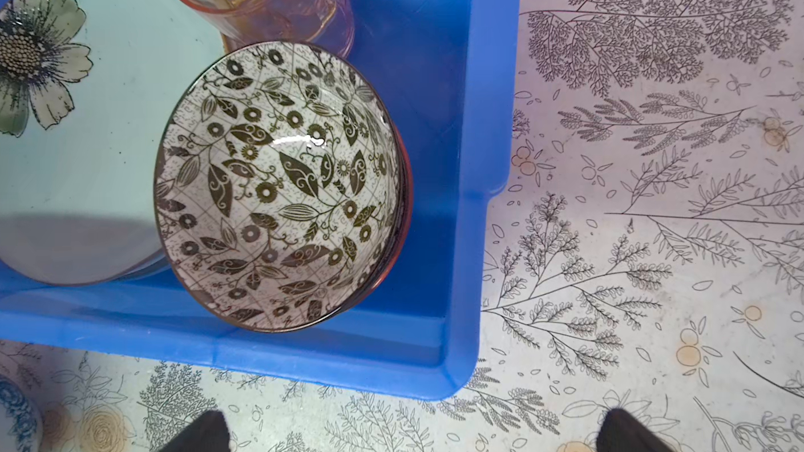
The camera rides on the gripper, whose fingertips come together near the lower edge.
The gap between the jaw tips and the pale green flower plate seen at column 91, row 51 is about 31.6 centimeters.
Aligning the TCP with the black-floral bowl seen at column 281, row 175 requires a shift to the left.
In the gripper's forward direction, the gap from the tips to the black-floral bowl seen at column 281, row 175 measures 14.3 centimeters.
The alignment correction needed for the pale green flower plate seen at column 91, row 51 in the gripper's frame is 21.7 centimeters to the left and 6.3 centimeters up.
